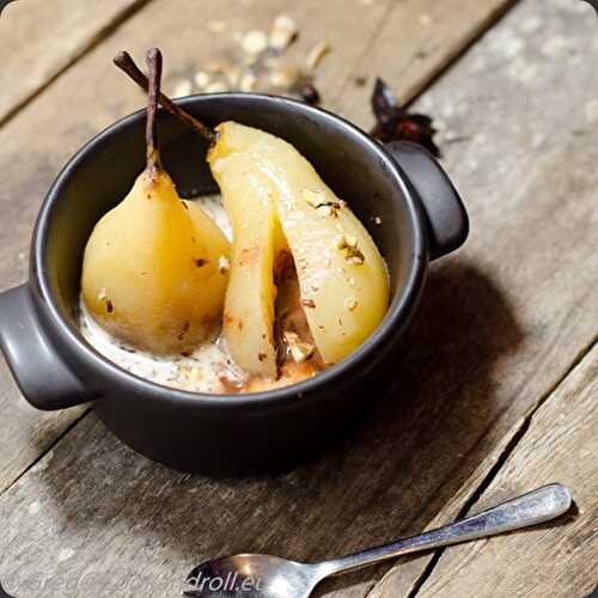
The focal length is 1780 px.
1. Exceeds 3 centimeters in width: the whole poached pear at [156, 260]? Reply YES or NO.
YES
2. Judging from the image, how far is the bowl rim at [231, 401] from the whole poached pear at [156, 260] in centimetres? Digits only.
5.5
3. is the bowl rim at [231, 401] thinner than 30 centimeters across
Reply YES or NO.
YES
4. I'd like the real length of the spoon handle at [468, 526], please. Answer in centimetres. Digits only.
8.5
5. Measure the whole poached pear at [156, 260] for me, longest side. Answer in centimetres. Digits only.
9.6
